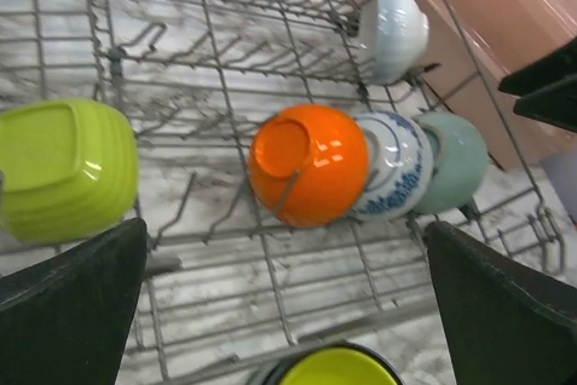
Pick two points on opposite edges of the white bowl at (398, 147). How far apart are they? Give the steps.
Actual span ≈ 10.4 cm
Edges: (390, 219), (396, 113)
Apparent span = √((396 - 390)² + (219 - 113)²) = 106 px
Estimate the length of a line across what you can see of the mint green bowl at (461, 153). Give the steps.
Actual span ≈ 10.3 cm
Edges: (450, 209), (452, 114)
Apparent span = √((452 - 450)² + (209 - 114)²) = 95 px
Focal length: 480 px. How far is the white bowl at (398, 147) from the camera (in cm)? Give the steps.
Depth = focal length · actual span / apparent span = 480 · 10.4 / 106 = 47.1 cm
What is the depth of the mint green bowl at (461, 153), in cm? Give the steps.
Depth = focal length · actual span / apparent span = 480 · 10.3 / 95 = 52.0 cm
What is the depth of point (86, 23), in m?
0.494
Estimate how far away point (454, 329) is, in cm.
12.2
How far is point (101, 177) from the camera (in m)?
0.310
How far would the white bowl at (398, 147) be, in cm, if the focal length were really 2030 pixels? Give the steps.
Depth = focal length · actual span / apparent span = 2030 · 10.4 / 106 = 199.2 cm
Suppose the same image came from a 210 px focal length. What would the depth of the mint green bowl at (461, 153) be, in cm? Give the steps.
Depth = focal length · actual span / apparent span = 210 · 10.3 / 95 = 22.8 cm
